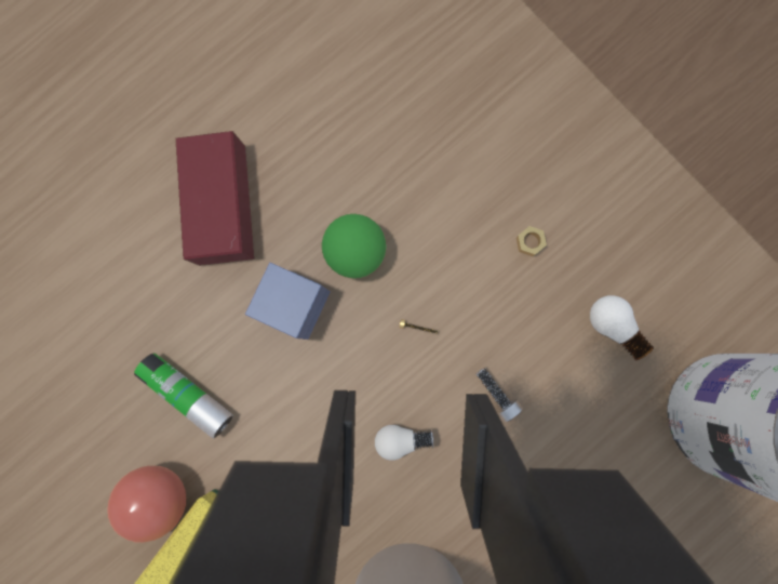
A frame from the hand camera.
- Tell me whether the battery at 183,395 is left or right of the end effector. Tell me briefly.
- For alignment with the battery at 183,395, the direction of travel is left.
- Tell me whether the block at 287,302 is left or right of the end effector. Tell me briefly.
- For alignment with the block at 287,302, the direction of travel is left.
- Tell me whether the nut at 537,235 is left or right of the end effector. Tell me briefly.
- For alignment with the nut at 537,235, the direction of travel is right.
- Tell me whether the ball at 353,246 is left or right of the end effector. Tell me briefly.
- For alignment with the ball at 353,246, the direction of travel is left.
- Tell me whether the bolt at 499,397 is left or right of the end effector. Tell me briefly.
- For alignment with the bolt at 499,397, the direction of travel is right.
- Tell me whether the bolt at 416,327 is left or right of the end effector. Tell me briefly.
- For alignment with the bolt at 416,327, the direction of travel is right.
